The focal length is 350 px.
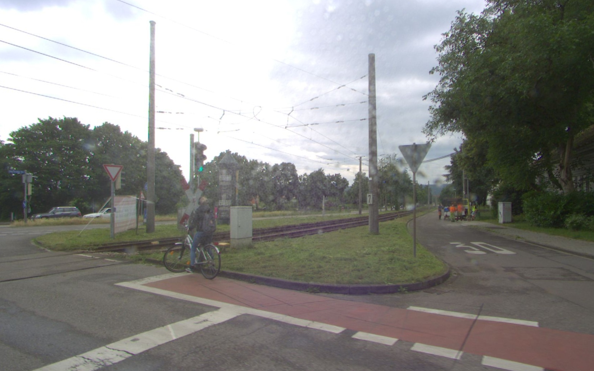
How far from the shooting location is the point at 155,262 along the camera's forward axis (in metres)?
9.25

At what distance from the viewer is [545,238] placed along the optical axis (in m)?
15.4

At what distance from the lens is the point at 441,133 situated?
2509cm

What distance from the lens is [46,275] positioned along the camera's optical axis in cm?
803

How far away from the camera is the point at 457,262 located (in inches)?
387

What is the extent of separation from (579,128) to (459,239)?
8.67 metres

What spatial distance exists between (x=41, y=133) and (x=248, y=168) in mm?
35866

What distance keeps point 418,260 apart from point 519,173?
1661 cm

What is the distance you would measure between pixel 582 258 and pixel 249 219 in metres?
10.2

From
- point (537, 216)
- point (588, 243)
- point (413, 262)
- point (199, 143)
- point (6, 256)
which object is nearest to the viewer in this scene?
point (413, 262)

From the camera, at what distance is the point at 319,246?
40.0 ft

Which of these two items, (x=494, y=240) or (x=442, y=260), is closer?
(x=442, y=260)

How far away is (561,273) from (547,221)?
13.8 m

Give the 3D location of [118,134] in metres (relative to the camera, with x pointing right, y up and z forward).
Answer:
(-27.87, 7.67, 56.62)

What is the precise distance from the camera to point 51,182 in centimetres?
4636

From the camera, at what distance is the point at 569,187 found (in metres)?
19.2

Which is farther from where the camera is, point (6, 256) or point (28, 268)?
point (6, 256)

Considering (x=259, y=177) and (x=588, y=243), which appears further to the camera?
(x=259, y=177)

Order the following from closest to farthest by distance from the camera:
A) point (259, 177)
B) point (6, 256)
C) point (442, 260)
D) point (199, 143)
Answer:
point (442, 260)
point (6, 256)
point (199, 143)
point (259, 177)

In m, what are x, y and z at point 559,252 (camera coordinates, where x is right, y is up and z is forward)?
(8.76, -2.17, 11.44)

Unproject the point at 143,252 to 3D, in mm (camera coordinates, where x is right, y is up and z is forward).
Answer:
(-5005, -2125, 11623)

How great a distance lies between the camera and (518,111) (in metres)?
18.3

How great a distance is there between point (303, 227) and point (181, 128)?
36.5 ft
